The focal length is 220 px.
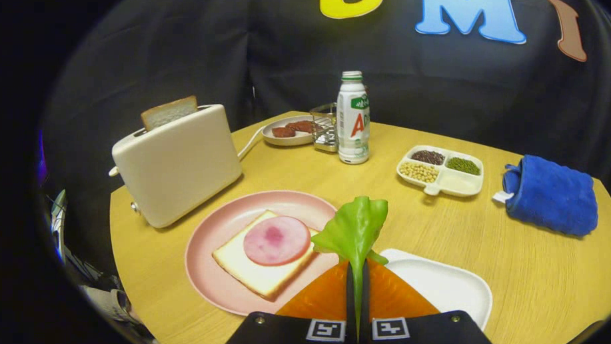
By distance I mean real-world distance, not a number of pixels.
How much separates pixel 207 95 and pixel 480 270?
1179mm

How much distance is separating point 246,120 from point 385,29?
822 mm

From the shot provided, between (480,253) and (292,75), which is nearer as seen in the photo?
(480,253)

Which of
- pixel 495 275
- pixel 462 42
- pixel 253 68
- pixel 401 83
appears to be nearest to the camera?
pixel 495 275

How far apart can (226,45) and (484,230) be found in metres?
1.279

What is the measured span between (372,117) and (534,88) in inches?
25.03

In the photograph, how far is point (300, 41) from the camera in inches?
37.36

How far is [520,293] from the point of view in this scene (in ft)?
0.415

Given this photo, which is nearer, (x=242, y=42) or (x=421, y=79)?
(x=421, y=79)

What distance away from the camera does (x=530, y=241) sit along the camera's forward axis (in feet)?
0.633

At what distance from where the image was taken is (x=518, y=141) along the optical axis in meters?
0.435

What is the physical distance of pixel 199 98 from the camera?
0.909 metres

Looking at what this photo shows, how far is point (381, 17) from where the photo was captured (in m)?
0.625

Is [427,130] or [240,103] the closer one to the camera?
[427,130]

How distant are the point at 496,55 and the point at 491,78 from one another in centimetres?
10.4

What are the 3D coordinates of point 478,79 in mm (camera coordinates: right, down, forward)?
(523, -355, 475)

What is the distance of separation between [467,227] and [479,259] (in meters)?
0.075

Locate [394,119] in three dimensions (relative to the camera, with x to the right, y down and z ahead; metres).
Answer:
(0.325, -0.234, 0.752)

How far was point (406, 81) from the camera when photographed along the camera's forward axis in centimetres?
66.4

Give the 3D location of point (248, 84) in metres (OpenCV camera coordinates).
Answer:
(-0.325, -0.519, 1.049)

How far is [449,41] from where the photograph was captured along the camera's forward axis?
0.490 meters

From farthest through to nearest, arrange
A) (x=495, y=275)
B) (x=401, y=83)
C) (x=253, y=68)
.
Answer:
(x=253, y=68)
(x=401, y=83)
(x=495, y=275)

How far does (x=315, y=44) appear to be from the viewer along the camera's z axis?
893 millimetres
